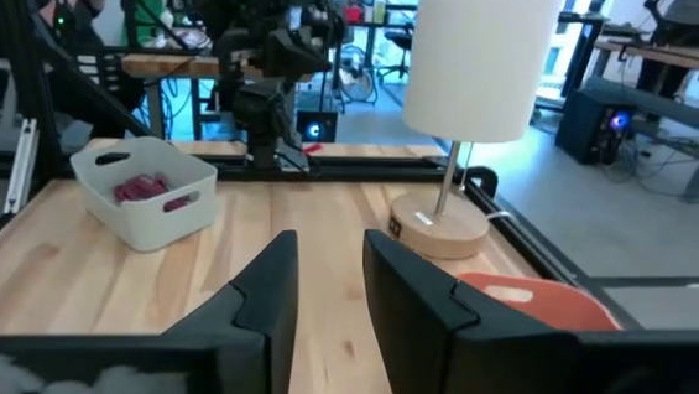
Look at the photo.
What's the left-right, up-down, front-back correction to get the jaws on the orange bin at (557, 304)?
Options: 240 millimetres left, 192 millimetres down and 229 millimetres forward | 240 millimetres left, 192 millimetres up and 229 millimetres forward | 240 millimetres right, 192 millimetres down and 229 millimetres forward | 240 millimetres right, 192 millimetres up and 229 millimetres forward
240 millimetres right, 192 millimetres down and 229 millimetres forward
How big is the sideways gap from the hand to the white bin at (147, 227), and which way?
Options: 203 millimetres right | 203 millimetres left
203 millimetres left
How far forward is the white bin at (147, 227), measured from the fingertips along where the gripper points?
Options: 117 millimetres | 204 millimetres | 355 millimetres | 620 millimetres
355 millimetres
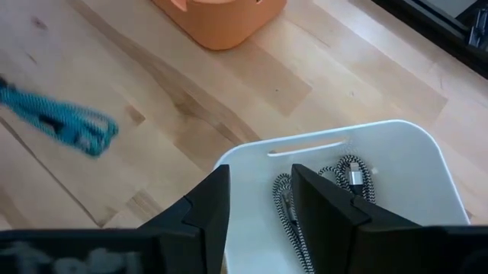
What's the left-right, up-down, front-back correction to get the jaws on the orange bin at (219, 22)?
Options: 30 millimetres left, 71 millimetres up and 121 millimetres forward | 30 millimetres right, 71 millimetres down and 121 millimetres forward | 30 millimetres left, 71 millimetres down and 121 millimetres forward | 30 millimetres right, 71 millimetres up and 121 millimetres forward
30 millimetres left, 71 millimetres up and 121 millimetres forward
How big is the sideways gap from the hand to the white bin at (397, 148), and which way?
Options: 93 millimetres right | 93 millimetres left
93 millimetres right
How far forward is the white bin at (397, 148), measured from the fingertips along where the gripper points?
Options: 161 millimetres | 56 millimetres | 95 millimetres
56 millimetres
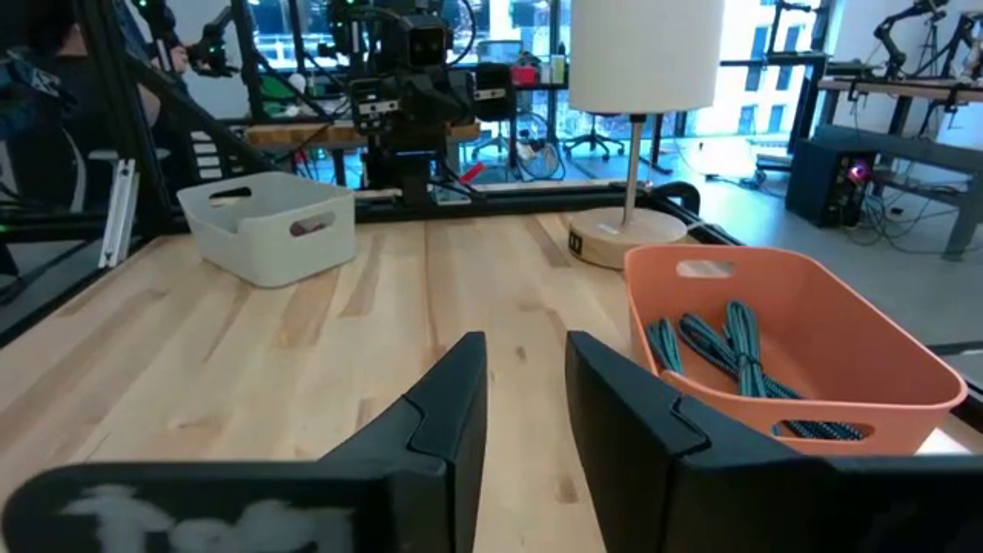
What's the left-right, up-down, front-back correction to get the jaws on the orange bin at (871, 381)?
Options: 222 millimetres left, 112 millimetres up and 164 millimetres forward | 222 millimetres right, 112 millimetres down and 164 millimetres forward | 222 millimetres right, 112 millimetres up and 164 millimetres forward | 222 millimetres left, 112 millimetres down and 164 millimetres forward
222 millimetres right, 112 millimetres down and 164 millimetres forward
